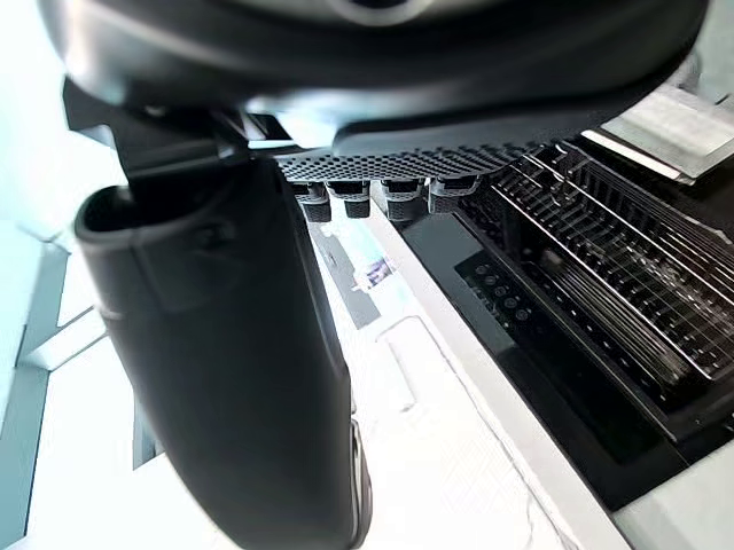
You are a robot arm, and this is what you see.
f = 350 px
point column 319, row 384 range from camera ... 6.5 centimetres
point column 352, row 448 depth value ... 7.7 centimetres
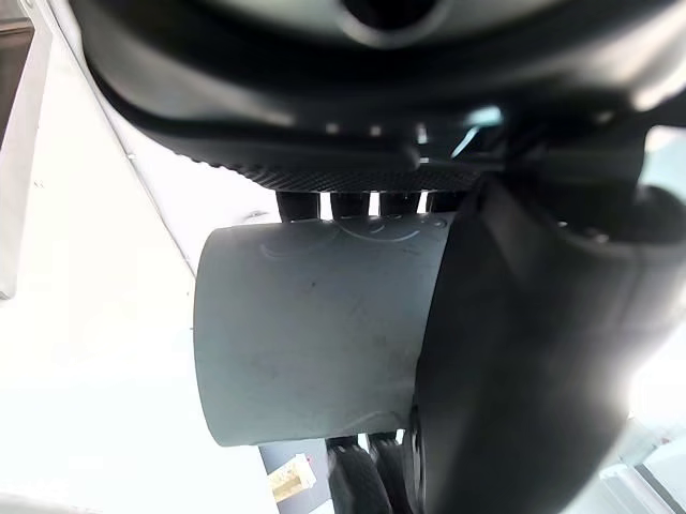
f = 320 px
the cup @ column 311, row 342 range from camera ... 7.8 centimetres
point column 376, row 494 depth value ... 9.4 centimetres
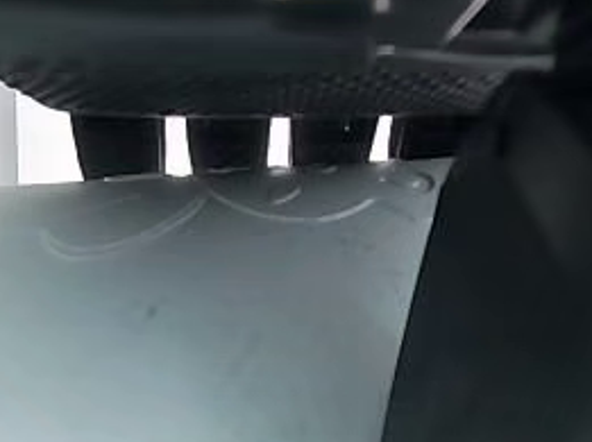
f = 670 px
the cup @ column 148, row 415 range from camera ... 7.7 centimetres
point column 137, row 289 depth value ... 8.3 centimetres
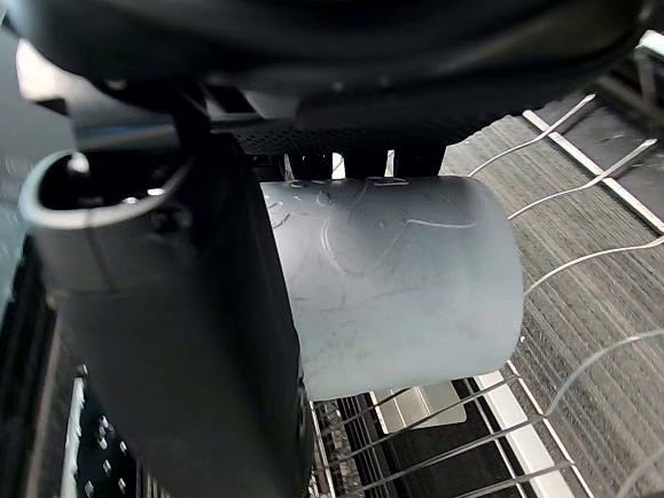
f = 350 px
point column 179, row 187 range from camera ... 4.5 centimetres
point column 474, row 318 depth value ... 8.9 centimetres
